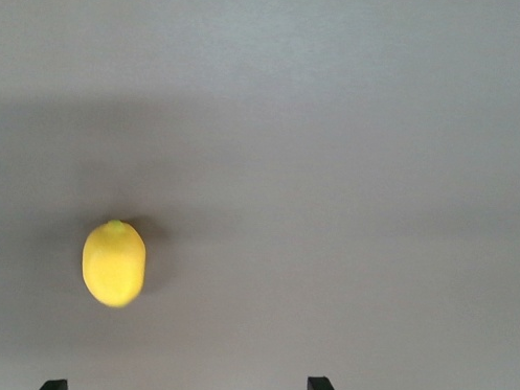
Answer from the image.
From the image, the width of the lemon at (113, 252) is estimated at 6.1 cm.
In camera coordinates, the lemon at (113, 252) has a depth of 38.7 cm.
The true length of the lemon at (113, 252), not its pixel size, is 8.7 cm.
